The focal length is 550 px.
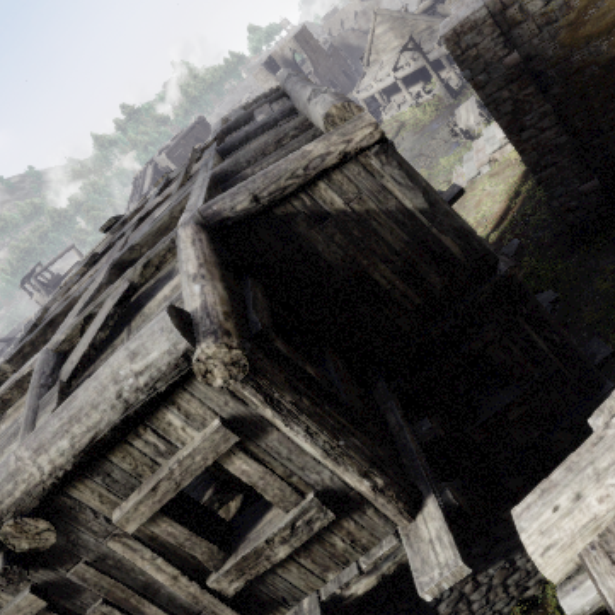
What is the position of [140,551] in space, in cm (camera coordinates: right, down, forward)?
(-147, 216, 523)

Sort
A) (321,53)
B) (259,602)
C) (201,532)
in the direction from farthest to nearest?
(321,53) → (259,602) → (201,532)

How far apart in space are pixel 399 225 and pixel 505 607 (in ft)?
22.8

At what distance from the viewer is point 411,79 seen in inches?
1536

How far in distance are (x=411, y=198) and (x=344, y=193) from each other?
0.81 m

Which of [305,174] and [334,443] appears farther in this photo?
[305,174]

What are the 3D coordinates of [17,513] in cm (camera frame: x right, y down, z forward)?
(-237, 168, 489)

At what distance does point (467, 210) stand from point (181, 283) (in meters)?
20.2

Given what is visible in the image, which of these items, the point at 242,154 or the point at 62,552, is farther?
the point at 242,154

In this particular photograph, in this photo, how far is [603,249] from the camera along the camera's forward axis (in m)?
14.6

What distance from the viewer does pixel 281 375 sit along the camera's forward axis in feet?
15.8

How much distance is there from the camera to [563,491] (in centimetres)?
283

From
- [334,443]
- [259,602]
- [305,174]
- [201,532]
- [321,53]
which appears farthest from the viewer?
[321,53]

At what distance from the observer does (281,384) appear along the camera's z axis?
4775 millimetres

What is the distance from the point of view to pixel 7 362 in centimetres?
939

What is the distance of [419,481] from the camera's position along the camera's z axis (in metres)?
5.53

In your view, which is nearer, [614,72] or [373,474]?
[373,474]

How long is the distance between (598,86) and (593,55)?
81 cm

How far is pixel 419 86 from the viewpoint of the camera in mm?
36666

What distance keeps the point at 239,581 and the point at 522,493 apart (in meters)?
5.10

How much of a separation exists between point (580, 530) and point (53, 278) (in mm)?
73350

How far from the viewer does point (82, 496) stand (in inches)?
196

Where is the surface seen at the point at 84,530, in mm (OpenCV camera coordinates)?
(-1923, 1917, 5117)
